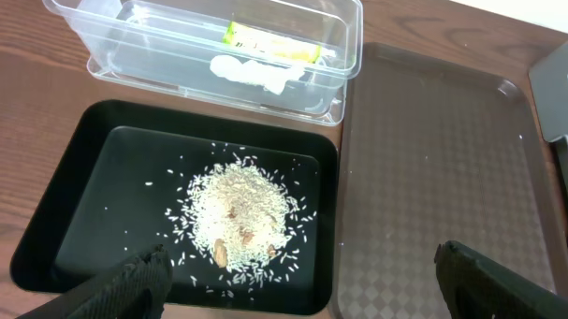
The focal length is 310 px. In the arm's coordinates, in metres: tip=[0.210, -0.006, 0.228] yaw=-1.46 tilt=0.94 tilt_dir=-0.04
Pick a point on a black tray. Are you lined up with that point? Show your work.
Black tray: pixel (132, 140)
Where the gripper would land if lowered vertically: (251, 290)
Offset right in the image ≈ -0.147 m
Offset up in the image ≈ 0.152 m
Image right, in the arm's axes = (cos(yaw), sin(yaw)) = (cos(-1.46), sin(-1.46)) = (0.111, -0.994)
Image up, in the arm's axes = (-sin(yaw), cos(yaw)) = (0.994, 0.111)
Move = offset right · image right + offset up · image up = -0.147 · (0.111, -0.994) + 0.152 · (0.994, 0.111) = (0.135, 0.163) m
New position = tip + move = (0.210, -0.006) + (0.135, 0.163) = (0.345, 0.157) m
Length of the move = √(0.135² + 0.163²) = 0.212 m
Lined up (within 0.02 m)? 0.212 ≥ 0.02, so no
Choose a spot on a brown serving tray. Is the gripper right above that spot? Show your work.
Brown serving tray: pixel (444, 181)
Where the gripper would land if lowered vertically: (251, 290)
Offset right in the image ≈ 0.241 m
Offset up in the image ≈ 0.136 m
Image right, in the arm's axes = (cos(yaw), sin(yaw)) = (cos(-1.46), sin(-1.46)) = (0.111, -0.994)
Image up, in the arm's axes = (-sin(yaw), cos(yaw)) = (0.994, 0.111)
Move = offset right · image right + offset up · image up = 0.241 · (0.111, -0.994) + 0.136 · (0.994, 0.111) = (0.162, -0.224) m
New position = tip + move = (0.210, -0.006) + (0.162, -0.224) = (0.372, -0.230) m
Length of the move = √(0.162² + (-0.224)²) = 0.276 m
Lined up (within 0.02 m)? 0.276 ≥ 0.02, so no
